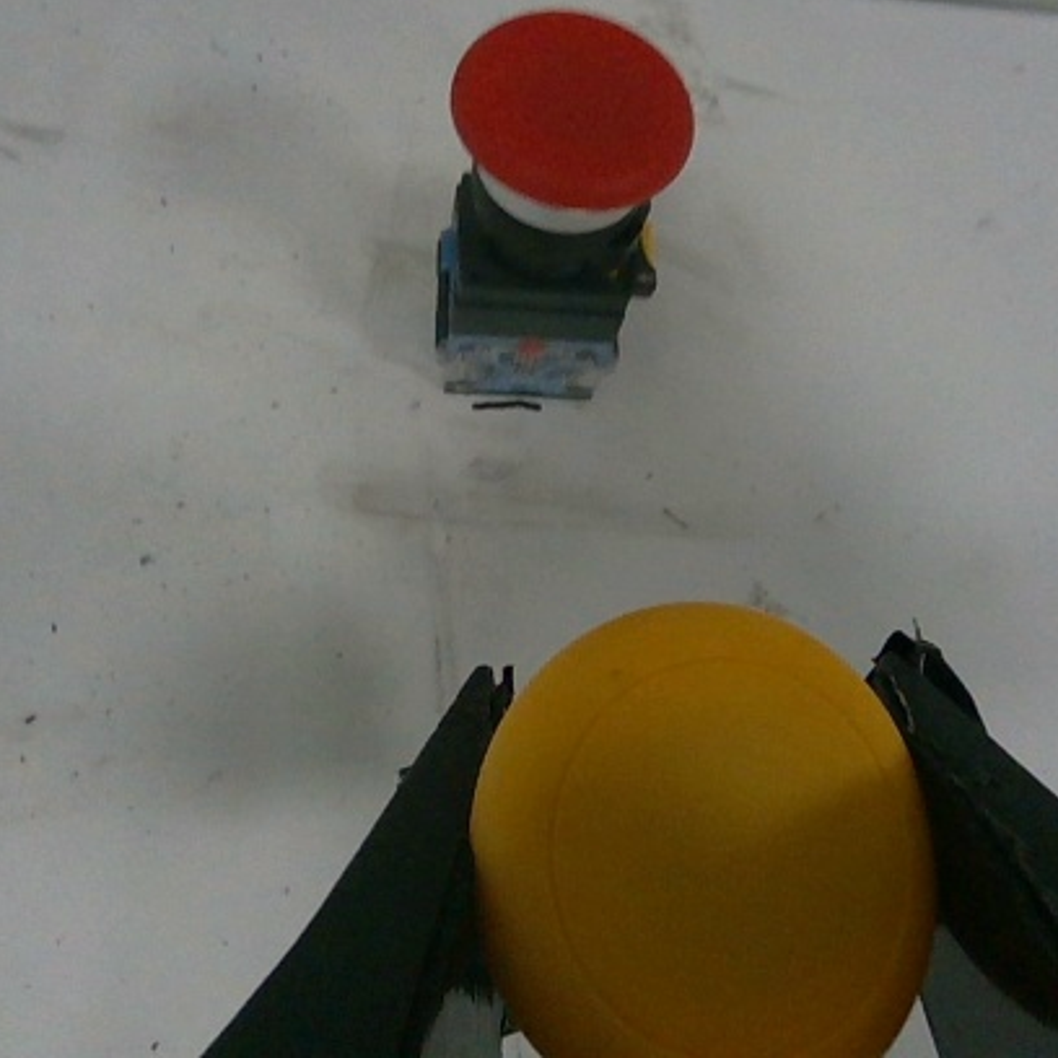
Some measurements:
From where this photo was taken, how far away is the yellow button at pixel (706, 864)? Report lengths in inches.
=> Approximately 2.9in.
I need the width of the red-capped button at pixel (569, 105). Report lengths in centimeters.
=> That'd be about 3.7cm.
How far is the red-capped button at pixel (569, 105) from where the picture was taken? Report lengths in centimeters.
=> Looks like 15.8cm.
